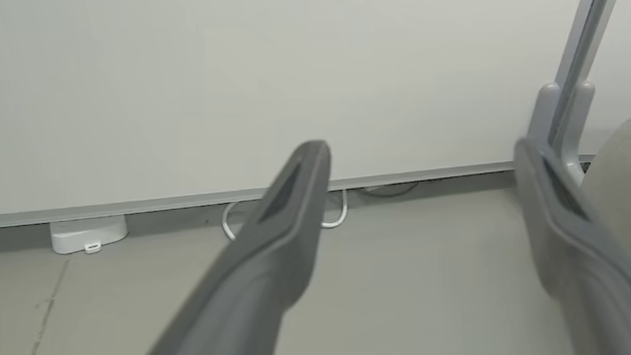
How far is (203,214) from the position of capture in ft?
2.773

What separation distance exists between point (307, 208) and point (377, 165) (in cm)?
70.5

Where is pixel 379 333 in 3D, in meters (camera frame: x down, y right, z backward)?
(0.202, 0.085, -0.664)

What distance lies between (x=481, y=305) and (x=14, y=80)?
25.16 inches

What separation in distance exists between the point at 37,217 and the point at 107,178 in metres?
0.101

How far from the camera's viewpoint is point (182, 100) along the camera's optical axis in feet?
2.184

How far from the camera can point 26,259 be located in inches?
30.21

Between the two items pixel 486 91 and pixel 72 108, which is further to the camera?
pixel 486 91

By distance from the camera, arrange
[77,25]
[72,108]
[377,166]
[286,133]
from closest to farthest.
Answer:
[77,25] < [72,108] < [286,133] < [377,166]

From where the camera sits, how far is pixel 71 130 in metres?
0.667

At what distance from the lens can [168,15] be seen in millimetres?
598

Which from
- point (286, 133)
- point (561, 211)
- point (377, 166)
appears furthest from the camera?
point (377, 166)

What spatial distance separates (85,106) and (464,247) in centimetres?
55.9

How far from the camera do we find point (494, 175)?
3.072 ft

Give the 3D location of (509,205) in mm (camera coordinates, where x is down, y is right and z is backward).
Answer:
(55, 352, -866)

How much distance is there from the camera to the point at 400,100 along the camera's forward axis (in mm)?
722

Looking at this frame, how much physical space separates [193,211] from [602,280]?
821 millimetres

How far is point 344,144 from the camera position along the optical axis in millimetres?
750

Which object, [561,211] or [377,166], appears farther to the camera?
[377,166]

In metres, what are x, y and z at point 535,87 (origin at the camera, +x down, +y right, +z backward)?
(-0.147, 0.361, -0.754)

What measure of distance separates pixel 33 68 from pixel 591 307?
665mm

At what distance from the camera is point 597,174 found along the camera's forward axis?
574 millimetres
